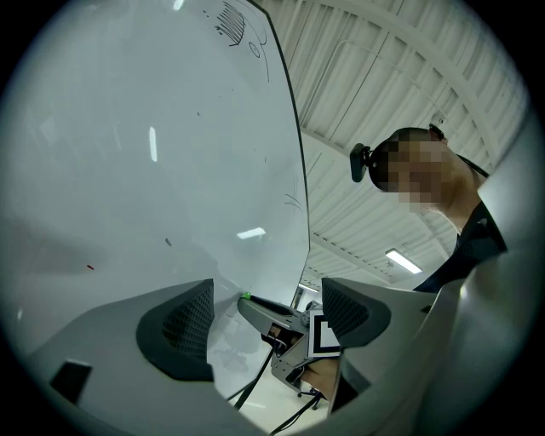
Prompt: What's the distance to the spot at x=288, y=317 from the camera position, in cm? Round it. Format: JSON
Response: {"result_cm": 18}

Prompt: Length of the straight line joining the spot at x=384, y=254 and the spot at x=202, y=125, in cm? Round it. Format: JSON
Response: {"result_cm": 335}

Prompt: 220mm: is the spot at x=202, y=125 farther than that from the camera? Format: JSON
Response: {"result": false}

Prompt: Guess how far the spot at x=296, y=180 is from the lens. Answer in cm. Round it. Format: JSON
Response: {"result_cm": 43}

